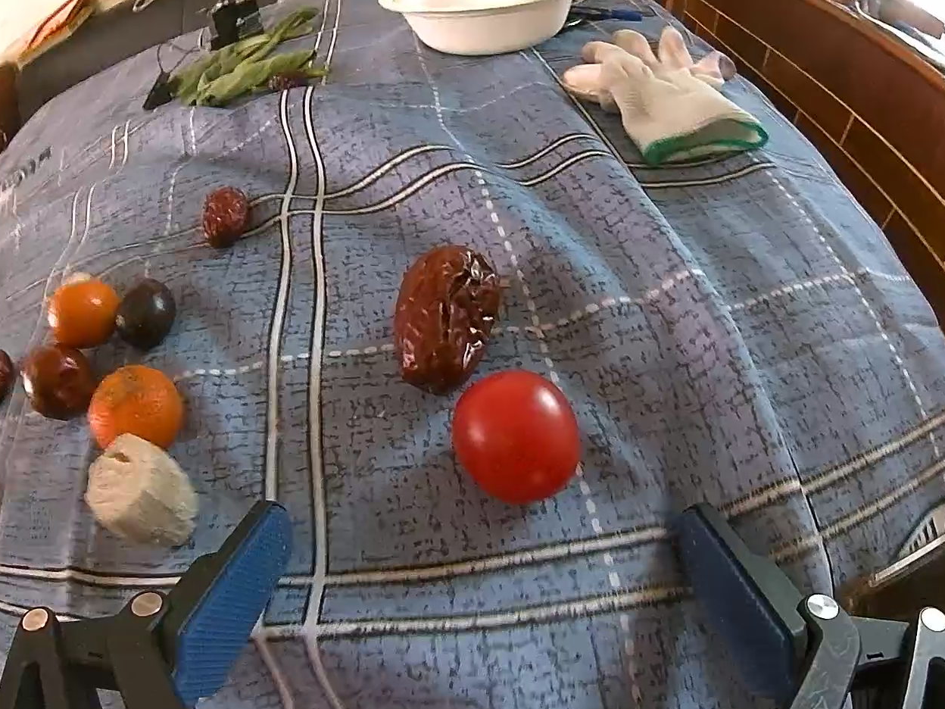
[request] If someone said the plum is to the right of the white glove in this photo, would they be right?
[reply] no
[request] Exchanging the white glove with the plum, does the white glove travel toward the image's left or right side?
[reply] left
